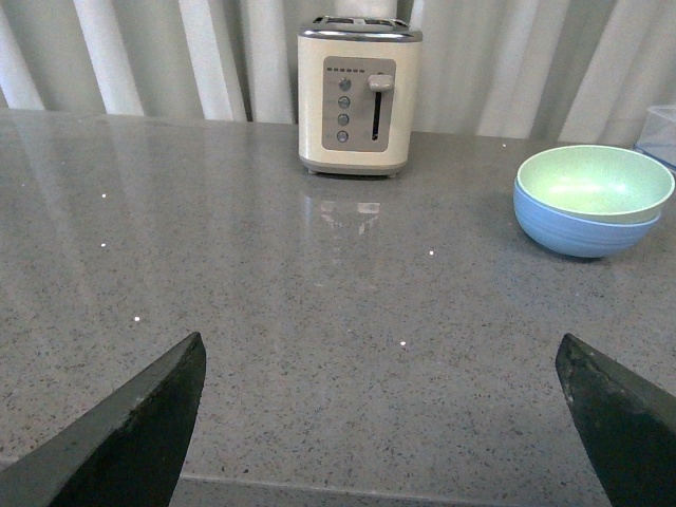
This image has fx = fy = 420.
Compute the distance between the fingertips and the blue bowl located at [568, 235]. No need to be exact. 35 cm.
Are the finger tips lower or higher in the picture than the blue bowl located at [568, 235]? Lower.
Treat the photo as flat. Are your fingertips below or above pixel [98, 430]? Above.
